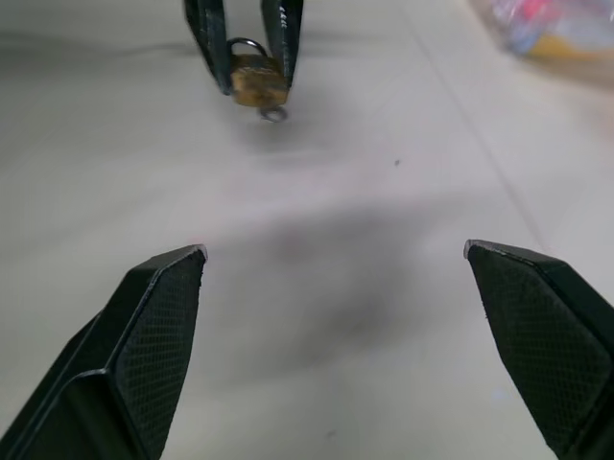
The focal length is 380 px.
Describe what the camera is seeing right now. A pale surface seen from a wrist camera, with two dark gripper fingers at the bottom corners, a small brass-coloured object with metal loops between two dark prongs at the top, and a blurry colourful item in the upper right corner.
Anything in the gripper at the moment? No, the near gripper's fingers are open with nothing between them.
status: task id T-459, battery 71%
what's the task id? T-459
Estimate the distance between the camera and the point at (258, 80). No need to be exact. 0.16m
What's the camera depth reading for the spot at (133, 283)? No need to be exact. 0.07m
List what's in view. Two dark gripper fingers, a pale surface, a small brass-coloured object with metal loops, two dark prongs and a blurry colourful item.
